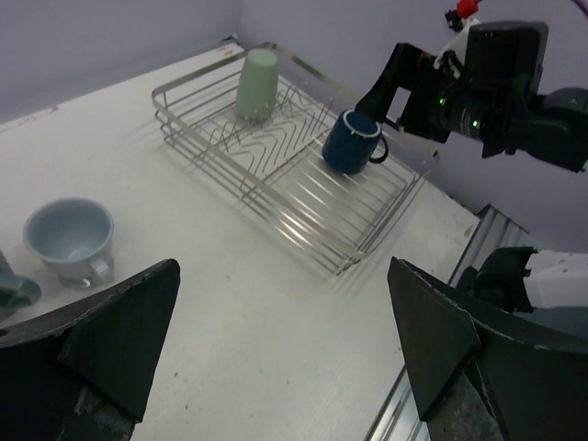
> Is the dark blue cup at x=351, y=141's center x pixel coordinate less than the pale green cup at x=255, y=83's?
No
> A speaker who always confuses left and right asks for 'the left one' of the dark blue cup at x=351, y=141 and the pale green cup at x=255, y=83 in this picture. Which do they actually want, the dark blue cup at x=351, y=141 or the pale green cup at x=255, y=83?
The dark blue cup
